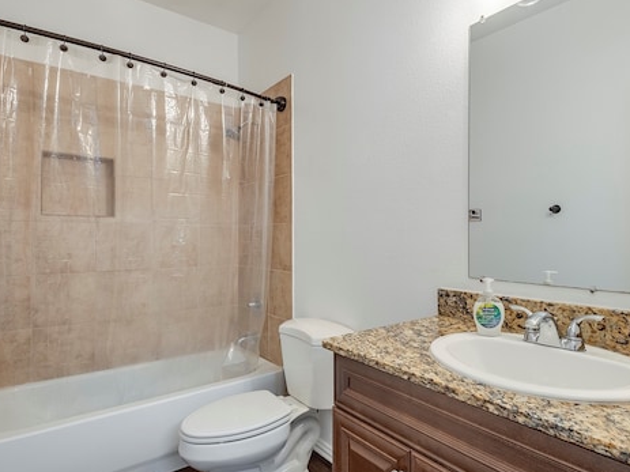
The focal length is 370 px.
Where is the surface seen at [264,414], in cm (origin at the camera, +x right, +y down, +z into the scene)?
(-21, 76, 162)

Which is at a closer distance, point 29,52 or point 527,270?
point 527,270

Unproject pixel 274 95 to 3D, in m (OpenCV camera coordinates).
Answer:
(-0.25, -0.88, 2.40)

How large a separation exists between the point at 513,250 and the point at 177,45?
250 cm

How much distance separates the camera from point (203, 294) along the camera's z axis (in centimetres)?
227

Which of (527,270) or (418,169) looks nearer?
(527,270)

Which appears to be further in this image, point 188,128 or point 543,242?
point 188,128

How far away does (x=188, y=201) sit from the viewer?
2.23 meters

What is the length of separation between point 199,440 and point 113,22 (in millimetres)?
2400

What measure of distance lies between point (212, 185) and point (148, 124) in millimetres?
449

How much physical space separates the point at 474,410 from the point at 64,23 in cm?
278

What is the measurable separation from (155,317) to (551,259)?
2010 millimetres

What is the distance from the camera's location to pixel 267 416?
1595 mm

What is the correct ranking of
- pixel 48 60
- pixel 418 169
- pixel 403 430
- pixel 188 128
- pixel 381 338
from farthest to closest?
pixel 188 128
pixel 48 60
pixel 418 169
pixel 381 338
pixel 403 430

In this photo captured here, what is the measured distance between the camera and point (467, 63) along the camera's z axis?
4.19ft

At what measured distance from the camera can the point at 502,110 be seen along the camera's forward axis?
1197 millimetres

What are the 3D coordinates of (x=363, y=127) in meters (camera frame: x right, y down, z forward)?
(0.23, -0.50, 1.71)

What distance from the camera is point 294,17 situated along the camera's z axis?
7.23 ft

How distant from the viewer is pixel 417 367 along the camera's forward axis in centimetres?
83

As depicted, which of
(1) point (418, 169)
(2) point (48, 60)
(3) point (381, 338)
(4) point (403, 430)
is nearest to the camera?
(4) point (403, 430)

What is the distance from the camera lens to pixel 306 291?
6.92ft

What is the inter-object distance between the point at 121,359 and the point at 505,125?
221 centimetres

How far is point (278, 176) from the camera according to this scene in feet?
7.76
